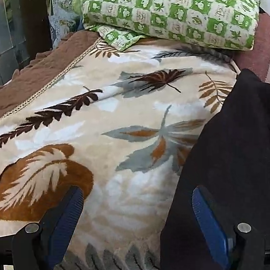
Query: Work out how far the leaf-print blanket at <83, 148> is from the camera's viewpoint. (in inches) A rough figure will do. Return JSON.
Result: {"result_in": 10}
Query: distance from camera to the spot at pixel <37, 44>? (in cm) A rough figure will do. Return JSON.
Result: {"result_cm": 77}
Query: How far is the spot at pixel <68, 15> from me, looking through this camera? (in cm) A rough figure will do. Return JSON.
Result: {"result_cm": 68}
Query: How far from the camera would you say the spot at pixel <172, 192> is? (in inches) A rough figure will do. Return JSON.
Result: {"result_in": 9}
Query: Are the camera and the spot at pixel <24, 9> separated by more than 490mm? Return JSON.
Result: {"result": true}
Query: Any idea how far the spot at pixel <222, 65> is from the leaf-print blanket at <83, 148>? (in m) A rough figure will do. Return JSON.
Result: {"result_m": 0.43}
